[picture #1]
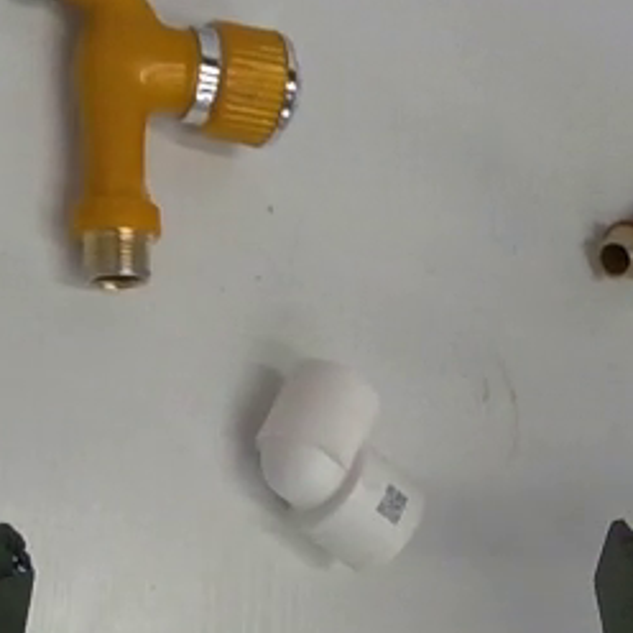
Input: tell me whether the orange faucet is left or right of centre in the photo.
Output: Left.
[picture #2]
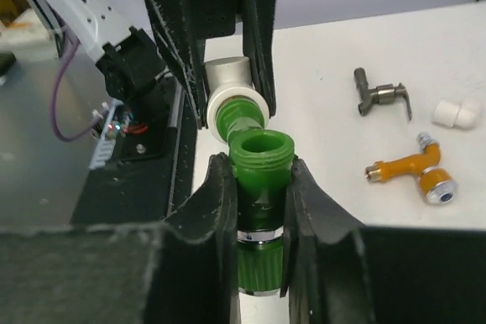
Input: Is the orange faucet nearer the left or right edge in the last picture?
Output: Right.
